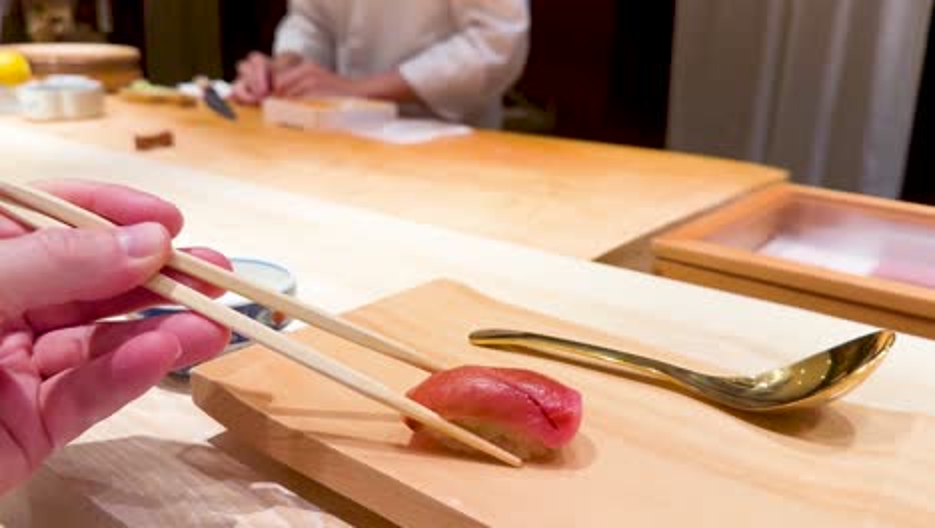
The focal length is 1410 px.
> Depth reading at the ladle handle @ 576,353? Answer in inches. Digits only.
21.3
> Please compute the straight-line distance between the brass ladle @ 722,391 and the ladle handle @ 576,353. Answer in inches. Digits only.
2.3
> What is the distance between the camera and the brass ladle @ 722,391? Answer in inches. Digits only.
20.3
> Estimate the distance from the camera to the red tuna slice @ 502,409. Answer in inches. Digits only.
18.4
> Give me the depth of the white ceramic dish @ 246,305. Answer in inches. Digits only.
22.7
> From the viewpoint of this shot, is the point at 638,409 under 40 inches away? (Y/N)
Y
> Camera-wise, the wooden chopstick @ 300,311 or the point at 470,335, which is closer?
wooden chopstick @ 300,311
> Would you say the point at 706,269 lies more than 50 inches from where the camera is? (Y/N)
N
